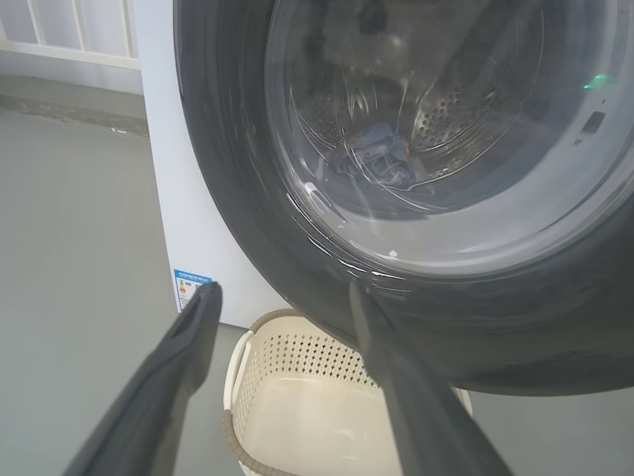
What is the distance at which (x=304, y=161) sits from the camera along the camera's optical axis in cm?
37.7

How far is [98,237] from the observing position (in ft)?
2.243

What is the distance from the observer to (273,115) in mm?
345

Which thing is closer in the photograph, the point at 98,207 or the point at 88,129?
the point at 98,207

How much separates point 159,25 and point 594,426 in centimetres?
85.4

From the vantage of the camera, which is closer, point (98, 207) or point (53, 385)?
point (53, 385)

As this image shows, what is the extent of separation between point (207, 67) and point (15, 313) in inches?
22.27

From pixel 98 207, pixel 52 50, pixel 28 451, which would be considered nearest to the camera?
pixel 28 451

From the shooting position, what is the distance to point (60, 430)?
0.403m

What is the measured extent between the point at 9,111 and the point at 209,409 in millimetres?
1298

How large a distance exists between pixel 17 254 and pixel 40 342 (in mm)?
237

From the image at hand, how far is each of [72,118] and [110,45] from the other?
0.278 metres

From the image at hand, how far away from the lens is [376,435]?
495 millimetres

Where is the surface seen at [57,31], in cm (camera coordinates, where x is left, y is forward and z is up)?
(87.0, 96.5, 69.4)

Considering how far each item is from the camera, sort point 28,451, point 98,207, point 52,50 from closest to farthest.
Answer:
point 28,451
point 98,207
point 52,50

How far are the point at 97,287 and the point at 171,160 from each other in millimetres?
384

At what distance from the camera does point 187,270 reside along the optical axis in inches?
19.12

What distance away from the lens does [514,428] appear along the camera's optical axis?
52.6 centimetres

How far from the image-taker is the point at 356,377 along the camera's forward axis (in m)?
0.533

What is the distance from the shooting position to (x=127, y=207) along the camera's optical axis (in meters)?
0.756

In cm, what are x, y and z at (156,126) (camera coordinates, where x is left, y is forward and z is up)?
(18.7, 36.0, 13.0)

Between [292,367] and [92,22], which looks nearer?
[292,367]

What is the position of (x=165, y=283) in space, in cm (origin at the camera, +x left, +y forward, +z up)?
(30.0, 62.0, -9.1)
